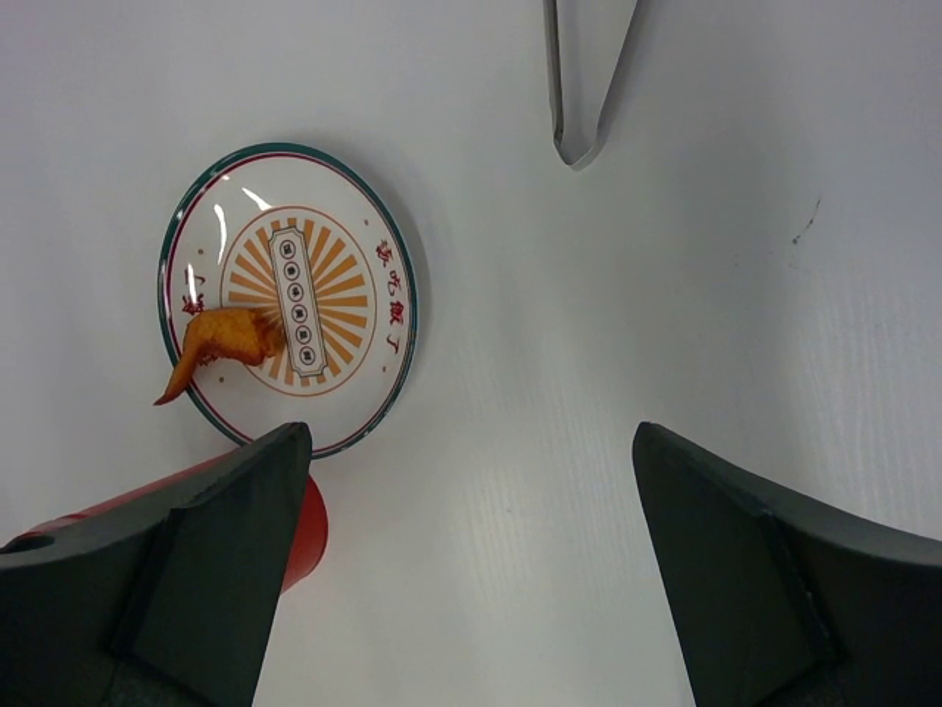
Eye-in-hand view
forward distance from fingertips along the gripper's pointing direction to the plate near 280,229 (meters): 0.225
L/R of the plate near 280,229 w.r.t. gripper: left
